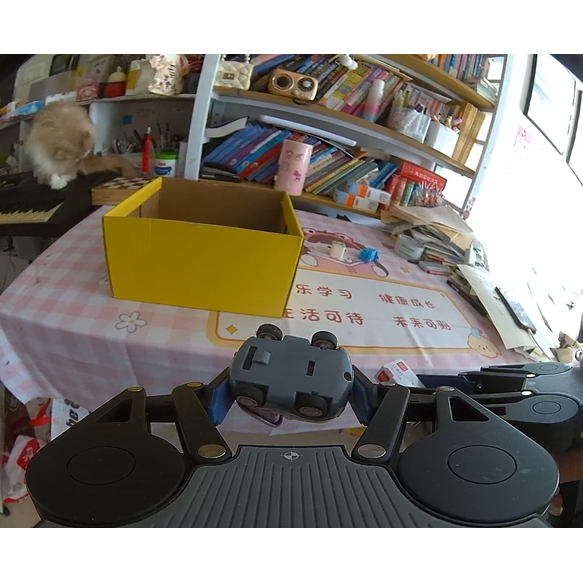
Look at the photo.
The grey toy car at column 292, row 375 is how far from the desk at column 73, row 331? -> 29.3 cm
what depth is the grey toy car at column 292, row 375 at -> 11.7 cm
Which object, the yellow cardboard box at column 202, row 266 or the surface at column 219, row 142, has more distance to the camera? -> the surface at column 219, row 142
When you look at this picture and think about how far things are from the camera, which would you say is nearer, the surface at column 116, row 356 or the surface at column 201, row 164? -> the surface at column 116, row 356
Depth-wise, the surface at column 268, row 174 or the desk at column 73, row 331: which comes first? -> the desk at column 73, row 331
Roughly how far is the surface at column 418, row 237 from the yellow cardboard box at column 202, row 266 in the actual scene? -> 62.9 cm
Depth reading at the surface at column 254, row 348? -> 12.9 cm
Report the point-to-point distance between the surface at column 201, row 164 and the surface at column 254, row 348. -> 76.8 cm
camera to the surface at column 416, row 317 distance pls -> 44.7 cm
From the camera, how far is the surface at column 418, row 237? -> 70.0 cm
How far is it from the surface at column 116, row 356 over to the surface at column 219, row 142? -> 72.3 cm
